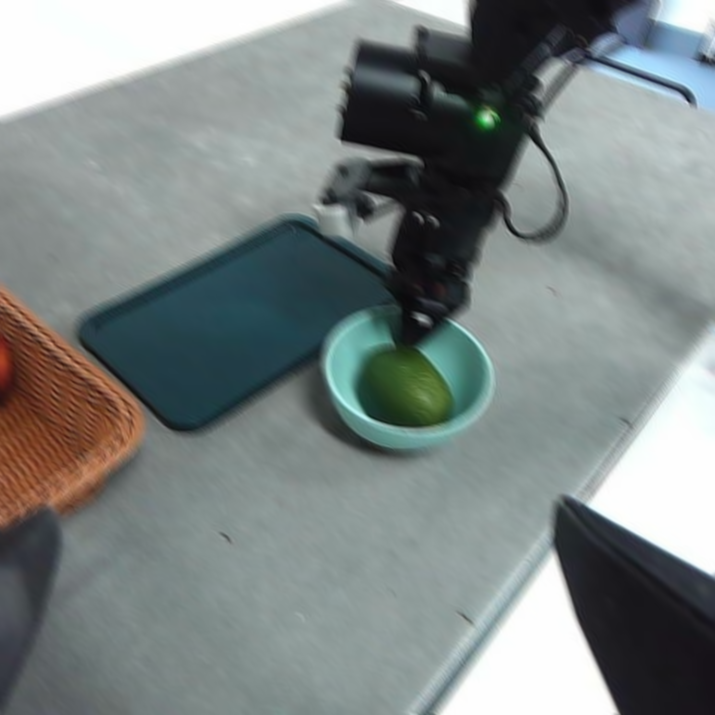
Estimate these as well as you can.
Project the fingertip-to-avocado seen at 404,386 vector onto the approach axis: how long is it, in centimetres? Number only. 34.2
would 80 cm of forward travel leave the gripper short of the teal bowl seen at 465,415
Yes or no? no
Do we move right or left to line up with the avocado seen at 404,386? right
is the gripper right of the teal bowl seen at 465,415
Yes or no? no
